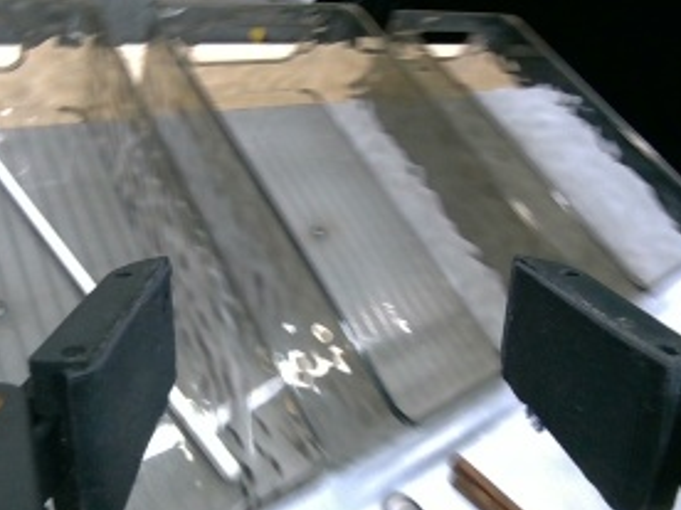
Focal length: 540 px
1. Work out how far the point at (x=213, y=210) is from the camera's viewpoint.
27.8 cm.
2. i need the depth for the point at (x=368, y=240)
35.6 cm.
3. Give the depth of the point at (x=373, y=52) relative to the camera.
37.8 cm.
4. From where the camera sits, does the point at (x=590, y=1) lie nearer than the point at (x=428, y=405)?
No.
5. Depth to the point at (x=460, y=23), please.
46.0 cm.
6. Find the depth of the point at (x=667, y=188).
43.0 cm.
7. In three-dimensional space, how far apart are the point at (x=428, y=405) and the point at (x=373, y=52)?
23.9 cm.
